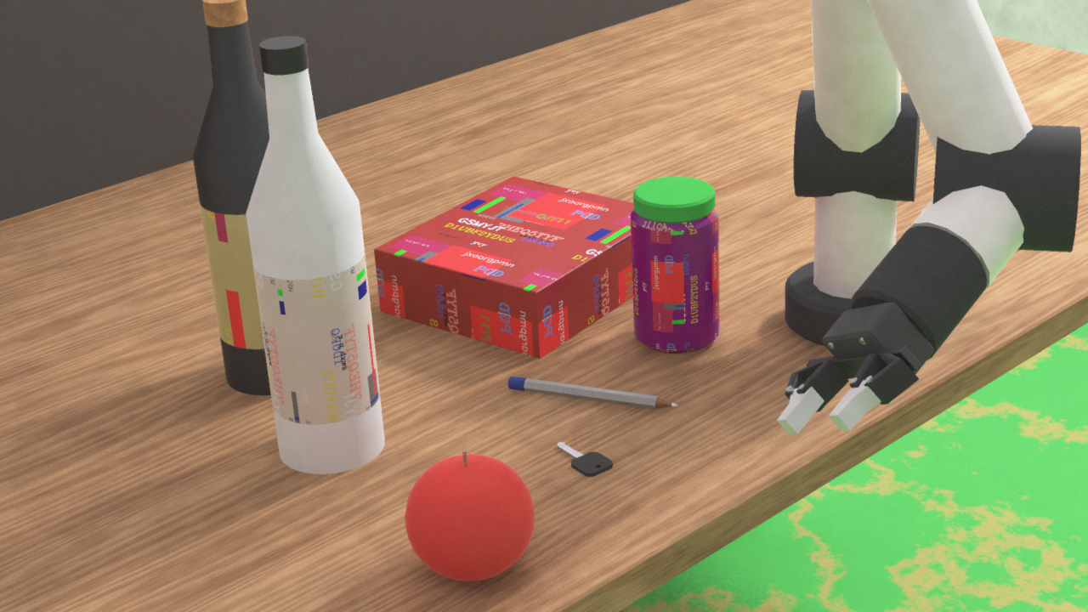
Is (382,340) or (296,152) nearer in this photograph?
(296,152)

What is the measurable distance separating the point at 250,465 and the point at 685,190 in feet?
1.268

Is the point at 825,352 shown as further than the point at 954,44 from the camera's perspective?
Yes

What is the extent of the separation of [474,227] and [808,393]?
44.3 cm

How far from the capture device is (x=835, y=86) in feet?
3.929

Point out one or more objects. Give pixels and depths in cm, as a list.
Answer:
- jar [675, 264]: 126.9 cm
- pencil [588, 393]: 124.3 cm

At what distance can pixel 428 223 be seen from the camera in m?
1.424

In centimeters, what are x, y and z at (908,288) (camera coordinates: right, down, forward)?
(22.4, -1.1, 102.8)

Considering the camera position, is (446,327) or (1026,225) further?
(446,327)

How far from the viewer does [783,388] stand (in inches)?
49.19

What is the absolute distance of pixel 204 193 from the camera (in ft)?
4.014

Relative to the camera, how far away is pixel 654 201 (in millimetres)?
1260

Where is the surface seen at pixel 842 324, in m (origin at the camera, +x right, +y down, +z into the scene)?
(0.188, 0.012, 1.051)

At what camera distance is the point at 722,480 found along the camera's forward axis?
1.136m

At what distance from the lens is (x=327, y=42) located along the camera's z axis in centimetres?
184.4

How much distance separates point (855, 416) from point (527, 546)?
0.231m

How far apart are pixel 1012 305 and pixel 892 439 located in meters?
0.206

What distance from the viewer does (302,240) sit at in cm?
109.5
